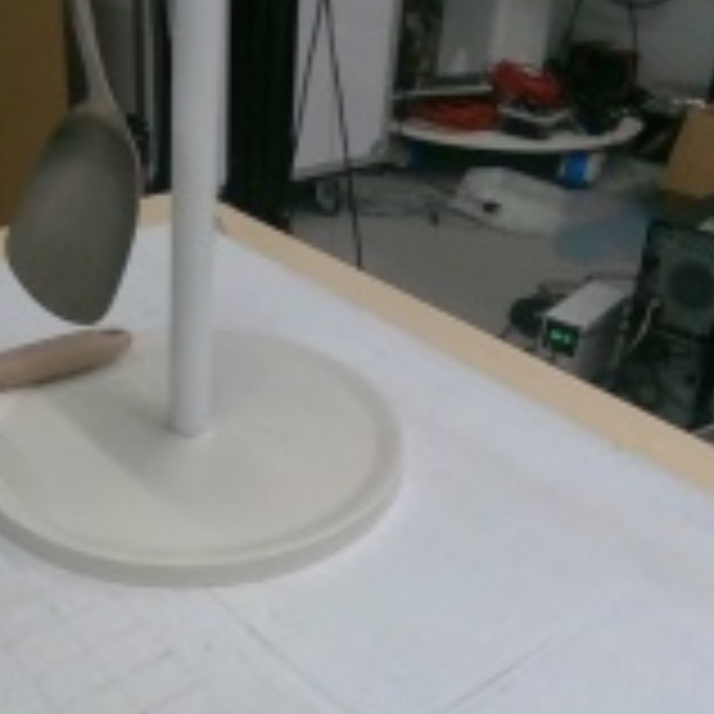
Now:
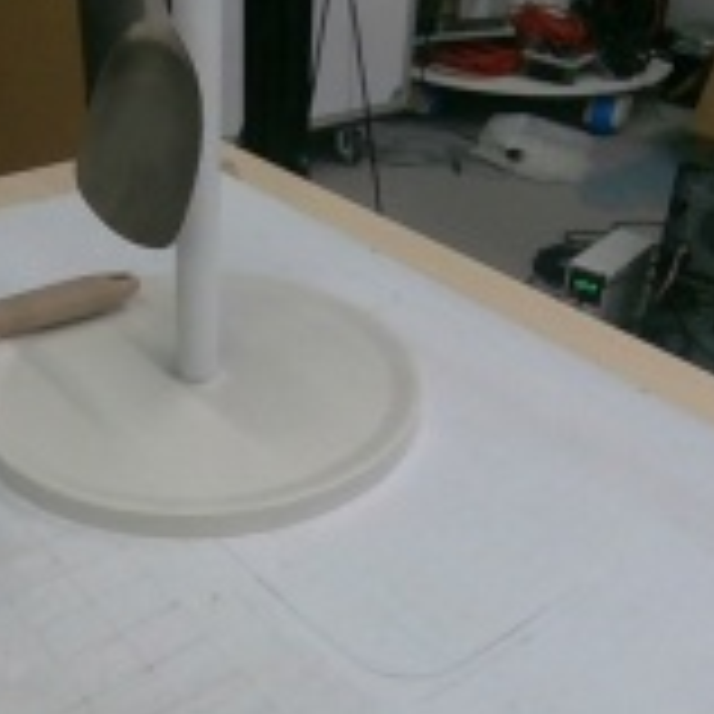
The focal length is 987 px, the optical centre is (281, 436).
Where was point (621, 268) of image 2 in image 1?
[595, 321]
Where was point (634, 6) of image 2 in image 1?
[606, 66]
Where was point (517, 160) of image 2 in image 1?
[494, 213]
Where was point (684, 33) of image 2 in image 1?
[654, 93]
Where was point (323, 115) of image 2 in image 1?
[305, 166]
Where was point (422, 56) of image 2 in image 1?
[400, 110]
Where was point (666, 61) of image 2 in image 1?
[637, 119]
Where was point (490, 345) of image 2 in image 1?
[470, 401]
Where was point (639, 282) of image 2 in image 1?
[613, 334]
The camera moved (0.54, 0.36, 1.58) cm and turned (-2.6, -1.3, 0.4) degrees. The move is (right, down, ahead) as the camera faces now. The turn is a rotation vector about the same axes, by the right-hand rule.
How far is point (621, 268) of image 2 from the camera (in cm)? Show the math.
Match in image 1: (595, 321)
Lens distortion: small
With the camera's turn undone = (595, 321) rotated by (2.6, 1.3, -0.4) degrees = (621, 272)
Shift in y = 272 - 268 = 4 px, too small to triangulate
Depth ≈ 173.2 cm
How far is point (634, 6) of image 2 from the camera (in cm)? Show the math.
Match in image 1: (606, 66)
Lens distortion: small
With the camera's turn undone = (606, 66) rotated by (2.6, 1.3, -0.4) degrees = (634, 8)
Shift in y = 8 - 6 = 2 px, too small to triangulate
Depth ≈ 295.8 cm
